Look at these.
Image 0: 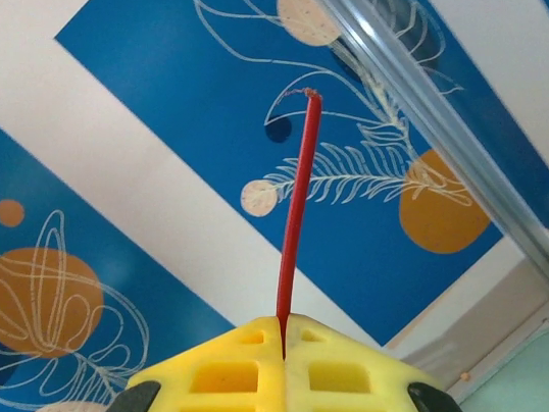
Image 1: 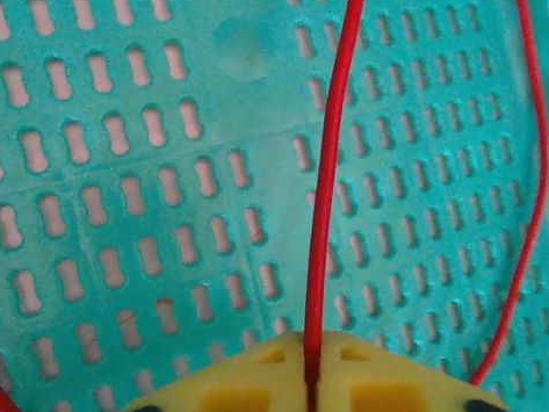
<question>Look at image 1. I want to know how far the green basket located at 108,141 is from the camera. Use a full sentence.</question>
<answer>Measured from the camera, the green basket located at 108,141 is 110 millimeters away.</answer>
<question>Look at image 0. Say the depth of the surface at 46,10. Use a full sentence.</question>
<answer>The surface at 46,10 has a depth from the camera of 451 millimeters.</answer>
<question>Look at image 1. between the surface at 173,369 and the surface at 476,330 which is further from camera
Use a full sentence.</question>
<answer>Between the surface at 173,369 and the surface at 476,330, the object deeper in the scene is the surface at 476,330.</answer>
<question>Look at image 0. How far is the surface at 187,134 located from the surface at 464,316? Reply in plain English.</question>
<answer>Straight-line distance, the surface at 187,134 to the surface at 464,316: 500 millimeters.</answer>
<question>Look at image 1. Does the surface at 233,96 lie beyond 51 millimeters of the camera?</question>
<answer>yes</answer>
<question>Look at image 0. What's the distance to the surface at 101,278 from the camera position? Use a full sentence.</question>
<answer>The distance between the camera and the surface at 101,278 comes out to 541 millimeters.</answer>
